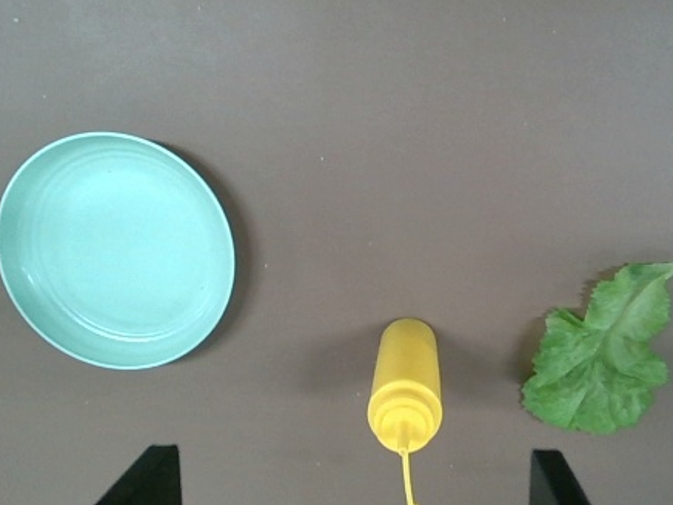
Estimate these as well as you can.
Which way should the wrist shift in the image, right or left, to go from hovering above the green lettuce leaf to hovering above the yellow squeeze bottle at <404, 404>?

left

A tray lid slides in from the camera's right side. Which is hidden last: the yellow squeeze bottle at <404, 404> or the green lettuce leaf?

the yellow squeeze bottle

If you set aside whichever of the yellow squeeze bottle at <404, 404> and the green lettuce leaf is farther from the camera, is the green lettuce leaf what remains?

no

